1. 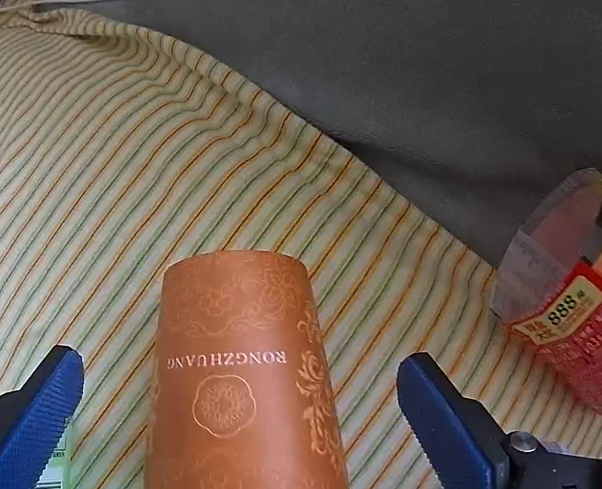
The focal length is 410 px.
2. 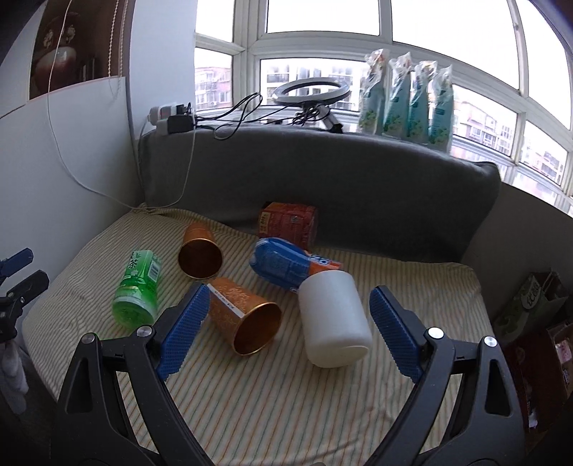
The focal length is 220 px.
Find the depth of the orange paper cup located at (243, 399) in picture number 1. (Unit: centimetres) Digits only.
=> 9.8
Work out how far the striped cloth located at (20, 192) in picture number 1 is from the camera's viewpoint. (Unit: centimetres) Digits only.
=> 17.4
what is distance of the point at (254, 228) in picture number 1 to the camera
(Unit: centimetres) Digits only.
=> 17.6
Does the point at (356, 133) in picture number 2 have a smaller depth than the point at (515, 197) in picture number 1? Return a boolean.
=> false
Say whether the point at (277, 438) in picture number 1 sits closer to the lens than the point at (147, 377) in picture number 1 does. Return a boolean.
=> true
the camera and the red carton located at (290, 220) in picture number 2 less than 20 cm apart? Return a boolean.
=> false
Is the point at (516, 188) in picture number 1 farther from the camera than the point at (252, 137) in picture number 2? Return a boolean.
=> false
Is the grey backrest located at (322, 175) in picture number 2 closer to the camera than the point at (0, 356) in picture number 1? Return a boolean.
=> false
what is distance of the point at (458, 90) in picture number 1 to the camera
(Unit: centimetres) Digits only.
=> 14.4
